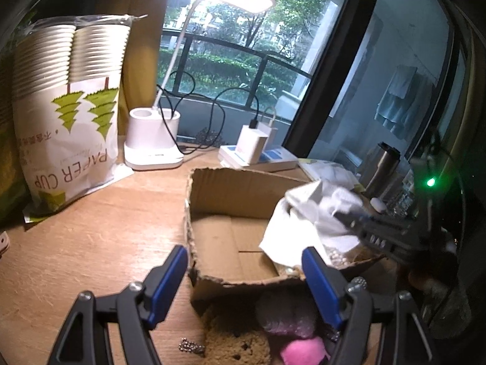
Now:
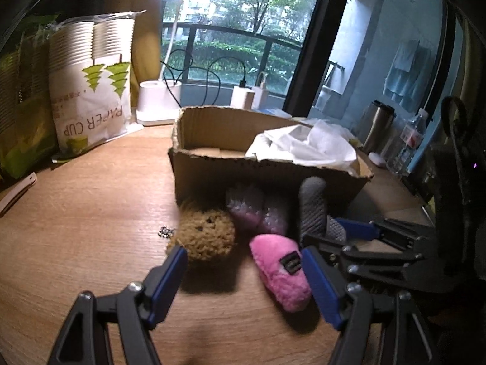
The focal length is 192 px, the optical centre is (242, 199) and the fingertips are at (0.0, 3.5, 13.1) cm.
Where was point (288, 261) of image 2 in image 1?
out of view
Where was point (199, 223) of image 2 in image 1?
[235, 351]
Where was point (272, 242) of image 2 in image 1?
[305, 355]
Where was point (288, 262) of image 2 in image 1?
out of view
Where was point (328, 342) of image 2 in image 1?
out of view
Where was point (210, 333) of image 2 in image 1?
out of view
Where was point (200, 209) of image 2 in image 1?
[231, 331]
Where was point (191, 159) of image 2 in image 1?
[222, 286]
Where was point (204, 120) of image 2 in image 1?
[215, 184]
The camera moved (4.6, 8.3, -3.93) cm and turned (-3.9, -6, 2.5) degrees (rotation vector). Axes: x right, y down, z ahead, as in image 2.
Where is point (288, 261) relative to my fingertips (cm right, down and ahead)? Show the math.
In image 1: out of view, so can't triangulate
Estimated depth ≈ 14.4 cm
Right of the camera ≈ 3.7 cm
Down from the camera ≈ 4.9 cm
From the fingertips = (right, down, depth) - fingertips = (3.7, 4.9, 14.4) - (0.0, 3.5, 13.1) = (3.7, 1.4, 1.3) cm
Between the fingers? maybe
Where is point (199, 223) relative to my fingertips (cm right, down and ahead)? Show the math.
In image 1: (235, 351)
Lens distortion: too large to triangulate
Estimated depth ≈ 15.3 cm
Right of the camera = (x - centre x) * depth / focal length = (199 - 242) * 15.3 / 192 = -3.4 cm
Down from the camera = (y - centre y) * depth / focal length = (223 - 199) * 15.3 / 192 = 1.9 cm
From the fingertips = (right, down, depth) - fingertips = (-3.4, 1.9, 15.3) - (0.0, 3.5, 13.1) = (-3.4, -1.6, 2.2) cm
Between the fingers? no
